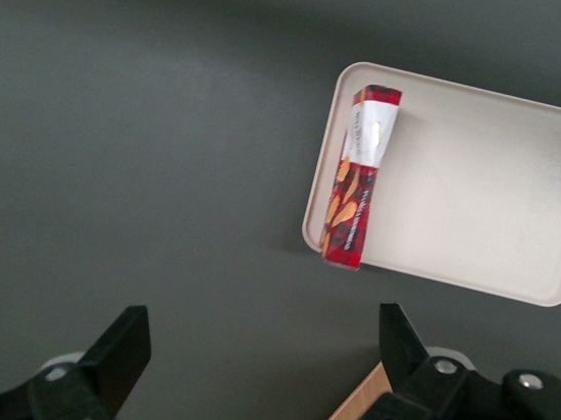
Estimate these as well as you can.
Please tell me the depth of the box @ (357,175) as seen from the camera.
457 millimeters
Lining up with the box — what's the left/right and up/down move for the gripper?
Right: 91 millimeters, up: 10 millimeters
